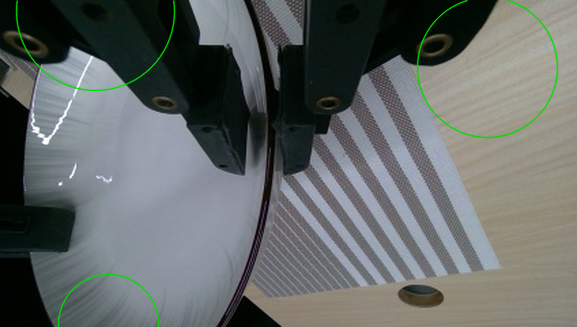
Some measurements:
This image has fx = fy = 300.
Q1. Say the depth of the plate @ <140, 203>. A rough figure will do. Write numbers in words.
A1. sixteen centimetres

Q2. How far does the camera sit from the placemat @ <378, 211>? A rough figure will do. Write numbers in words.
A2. twenty-eight centimetres

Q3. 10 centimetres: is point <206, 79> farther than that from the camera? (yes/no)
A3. no

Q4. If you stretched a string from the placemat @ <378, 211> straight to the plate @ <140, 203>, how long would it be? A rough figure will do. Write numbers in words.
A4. twenty-one centimetres

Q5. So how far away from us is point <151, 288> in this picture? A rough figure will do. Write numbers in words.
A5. thirteen centimetres

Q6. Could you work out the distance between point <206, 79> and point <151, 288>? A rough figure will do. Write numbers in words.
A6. ten centimetres

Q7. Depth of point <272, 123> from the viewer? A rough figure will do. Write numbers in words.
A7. eight centimetres

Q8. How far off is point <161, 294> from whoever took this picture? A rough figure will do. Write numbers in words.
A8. twelve centimetres

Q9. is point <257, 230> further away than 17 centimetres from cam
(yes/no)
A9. no

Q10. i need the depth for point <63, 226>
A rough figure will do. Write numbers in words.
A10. sixteen centimetres

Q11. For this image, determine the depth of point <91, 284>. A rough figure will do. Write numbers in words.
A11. fifteen centimetres

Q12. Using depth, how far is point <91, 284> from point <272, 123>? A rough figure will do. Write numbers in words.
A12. thirteen centimetres

